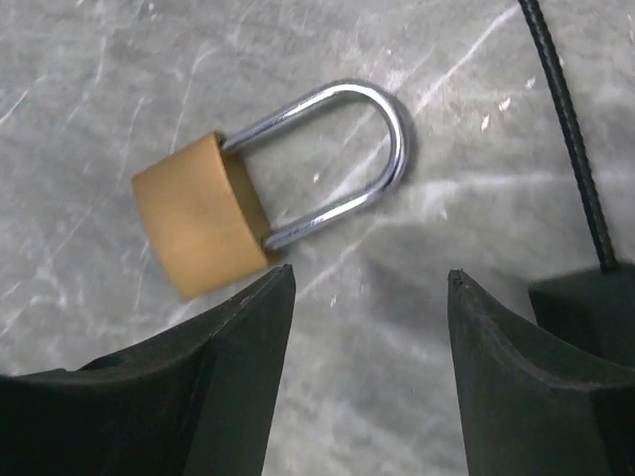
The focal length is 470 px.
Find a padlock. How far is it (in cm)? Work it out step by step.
Position in the image: (215, 242)
Endpoints: (150, 244), (403, 118)
Apparent size = √((403 - 150)² + (244 - 118)²) = 283 px
True size ≈ 11.2 cm
Distance = focal length × true size / apparent size = 470 × 11.2 / 283 = 18.6 cm
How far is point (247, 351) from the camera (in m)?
0.10
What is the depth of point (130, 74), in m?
0.20
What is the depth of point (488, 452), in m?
0.09
